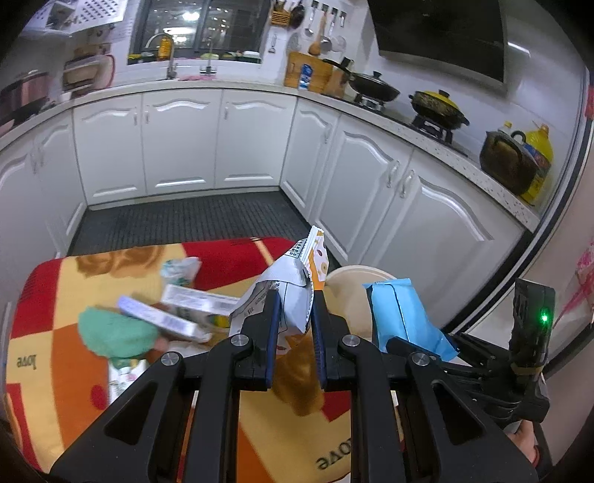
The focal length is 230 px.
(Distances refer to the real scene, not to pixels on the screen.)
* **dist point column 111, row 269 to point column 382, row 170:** 86.2 cm
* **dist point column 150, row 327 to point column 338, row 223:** 96.5 cm
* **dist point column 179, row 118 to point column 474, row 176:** 134.0 cm
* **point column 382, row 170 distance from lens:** 78.0 cm
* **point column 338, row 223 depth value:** 107.4 cm
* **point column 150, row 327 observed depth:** 20.6 cm
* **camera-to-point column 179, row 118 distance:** 100.8 cm
